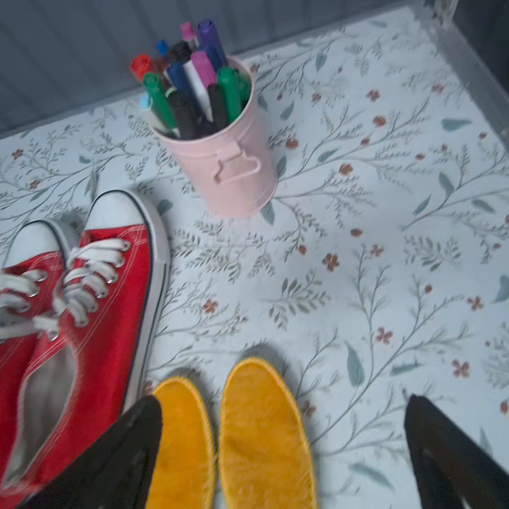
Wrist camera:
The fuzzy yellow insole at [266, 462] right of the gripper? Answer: No.
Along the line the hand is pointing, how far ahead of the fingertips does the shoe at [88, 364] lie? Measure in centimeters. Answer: 10.5 cm.
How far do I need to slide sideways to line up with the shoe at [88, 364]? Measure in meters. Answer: Left 0.163 m.
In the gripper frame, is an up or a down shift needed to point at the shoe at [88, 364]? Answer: Down.
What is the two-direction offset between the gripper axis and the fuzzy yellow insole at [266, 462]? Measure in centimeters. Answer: Left 1.6 cm and down 14.7 cm.
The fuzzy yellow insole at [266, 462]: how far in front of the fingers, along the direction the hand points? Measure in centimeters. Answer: 6.6 cm.
